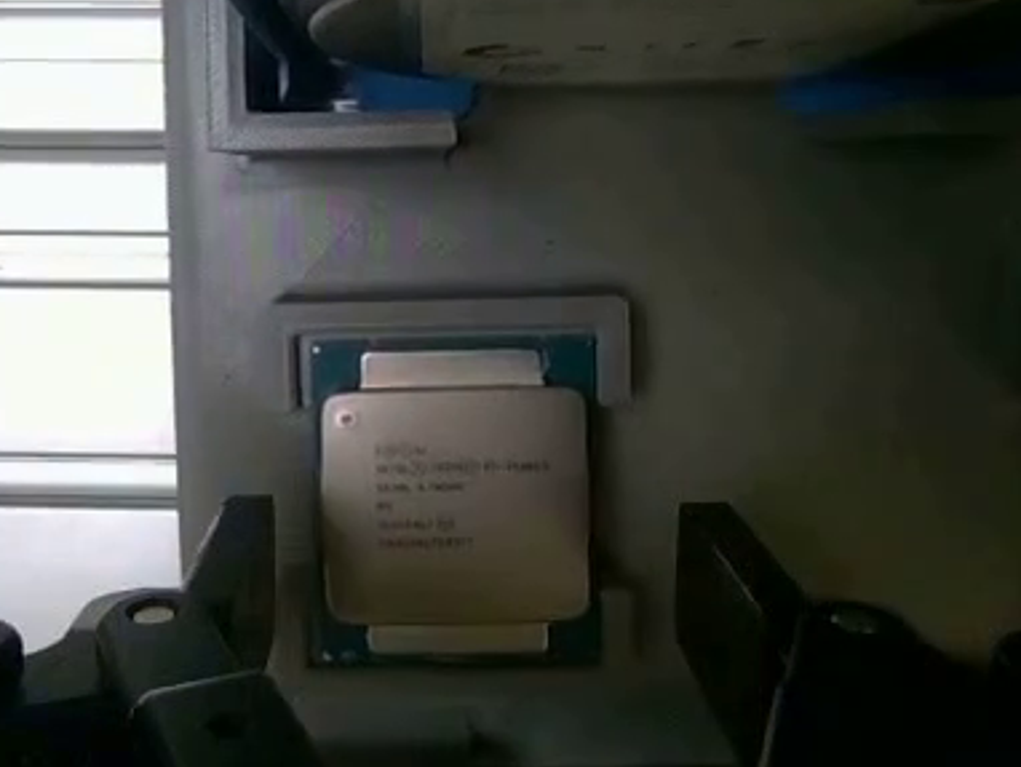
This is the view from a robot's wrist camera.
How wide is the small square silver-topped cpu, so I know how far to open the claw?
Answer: The estimated width of the small square silver-topped cpu is 0.042 m.
